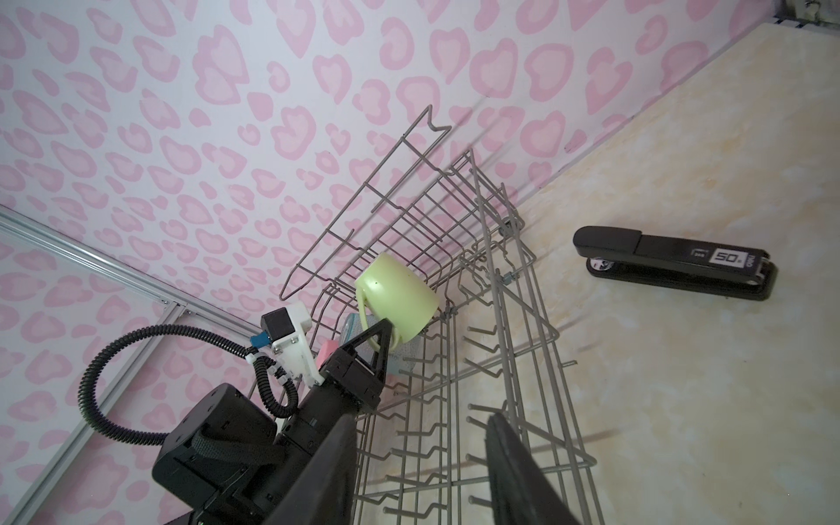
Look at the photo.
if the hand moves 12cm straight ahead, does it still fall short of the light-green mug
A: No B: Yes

B

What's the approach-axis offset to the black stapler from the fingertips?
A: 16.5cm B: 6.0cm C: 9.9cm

A

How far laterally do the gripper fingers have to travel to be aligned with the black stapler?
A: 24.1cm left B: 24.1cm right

B

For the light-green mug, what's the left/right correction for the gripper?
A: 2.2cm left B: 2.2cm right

A

